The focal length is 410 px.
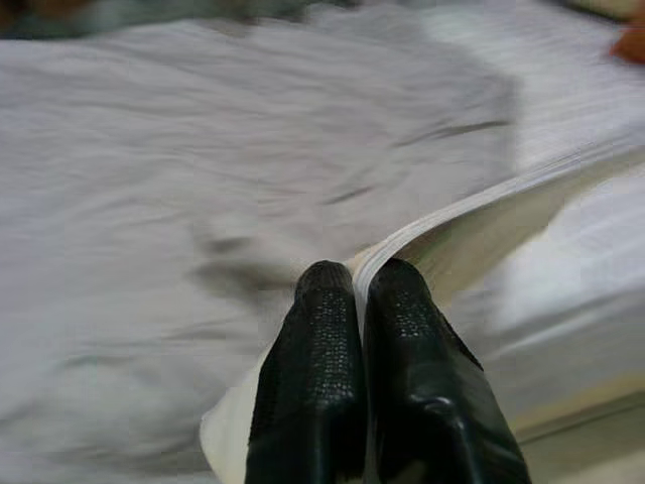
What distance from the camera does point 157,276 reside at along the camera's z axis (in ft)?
1.381

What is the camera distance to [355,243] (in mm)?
413

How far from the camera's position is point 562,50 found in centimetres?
84.0

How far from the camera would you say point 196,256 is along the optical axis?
1.440 feet

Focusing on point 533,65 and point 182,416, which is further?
point 533,65

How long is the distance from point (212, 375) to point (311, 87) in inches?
23.39

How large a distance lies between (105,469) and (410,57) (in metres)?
0.807

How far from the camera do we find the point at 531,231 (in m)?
0.118

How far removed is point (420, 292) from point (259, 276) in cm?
30.6

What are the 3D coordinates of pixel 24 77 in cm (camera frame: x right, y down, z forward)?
(-59.0, -32.5, 79.8)

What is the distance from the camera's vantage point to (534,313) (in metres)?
0.427

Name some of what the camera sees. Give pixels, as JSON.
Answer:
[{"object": "book", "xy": [484, 217]}]

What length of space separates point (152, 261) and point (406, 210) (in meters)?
0.281

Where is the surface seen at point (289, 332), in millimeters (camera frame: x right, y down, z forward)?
(-6, 16, 71)

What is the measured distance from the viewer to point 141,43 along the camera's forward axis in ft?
2.849

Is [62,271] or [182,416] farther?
[62,271]

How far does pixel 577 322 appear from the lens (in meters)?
0.447

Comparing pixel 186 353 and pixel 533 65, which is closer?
pixel 186 353
